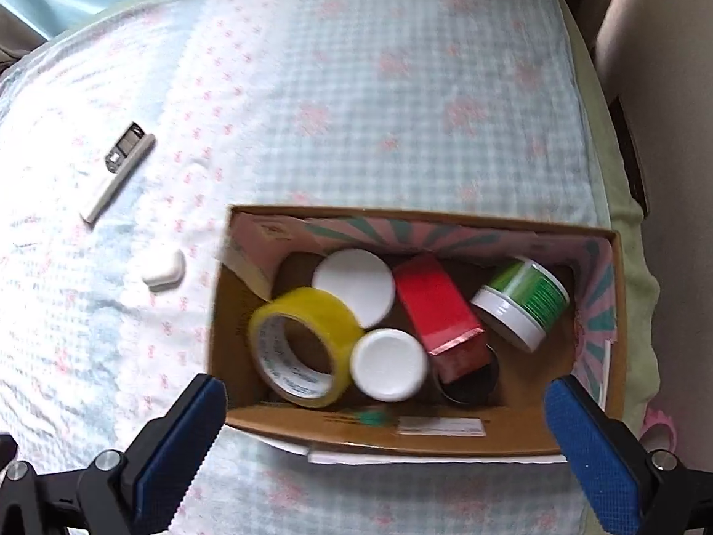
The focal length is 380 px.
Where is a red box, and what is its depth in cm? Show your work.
Location: (449, 329)
Endpoints: (415, 329), (466, 302)
Size in pixels = √((466 − 415)² + (329 − 302)²) = 58 px
Real size ≈ 4.3 cm
Distance = focal length × real size / size in pixels = 380 × 4.3 / 58 = 28.2 cm
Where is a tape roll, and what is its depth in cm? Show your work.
Location: (308, 388)
Endpoints: (280, 296), (337, 398)
Size in pixels = √((337 − 280)² + (398 − 296)²) = 117 px
Real size ≈ 9.3 cm
Distance = focal length × real size / size in pixels = 380 × 9.3 / 117 = 30.2 cm
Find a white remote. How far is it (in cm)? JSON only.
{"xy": [134, 143], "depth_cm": 40.8}
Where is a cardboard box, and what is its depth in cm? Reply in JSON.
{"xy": [274, 246], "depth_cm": 34.0}
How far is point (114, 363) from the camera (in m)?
0.369
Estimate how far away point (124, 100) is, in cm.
44.5
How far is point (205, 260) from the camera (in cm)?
38.2
